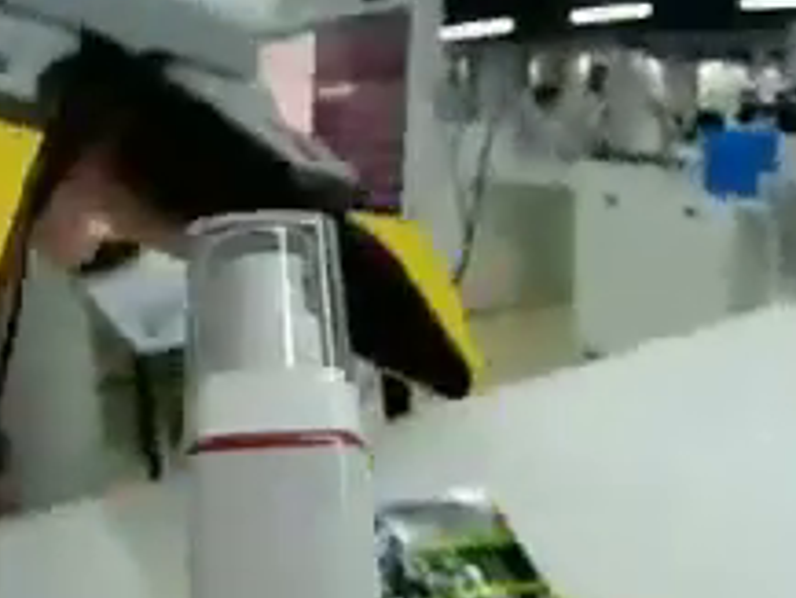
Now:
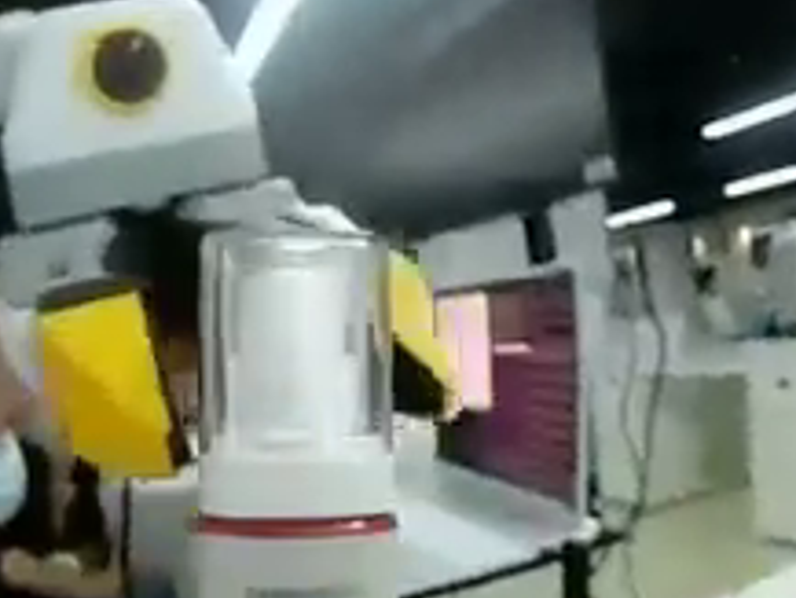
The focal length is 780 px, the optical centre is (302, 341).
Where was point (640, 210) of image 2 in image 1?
[477, 25]
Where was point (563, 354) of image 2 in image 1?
[398, 90]
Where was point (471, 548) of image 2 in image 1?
hidden
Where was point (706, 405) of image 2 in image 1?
[527, 216]
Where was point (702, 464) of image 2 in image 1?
[520, 276]
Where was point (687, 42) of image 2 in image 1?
out of view
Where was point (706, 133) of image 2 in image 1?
out of view
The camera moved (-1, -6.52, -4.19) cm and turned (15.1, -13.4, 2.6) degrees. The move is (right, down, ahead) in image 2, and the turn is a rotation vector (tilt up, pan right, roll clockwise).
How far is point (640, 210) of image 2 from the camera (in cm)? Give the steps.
Same point in image 1: (477, 25)
Lens distortion: too large to triangulate
Depth ≈ 502.4 cm
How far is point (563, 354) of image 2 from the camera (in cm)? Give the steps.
Same point in image 1: (398, 90)
Lens distortion: too large to triangulate
Depth ≈ 70.1 cm
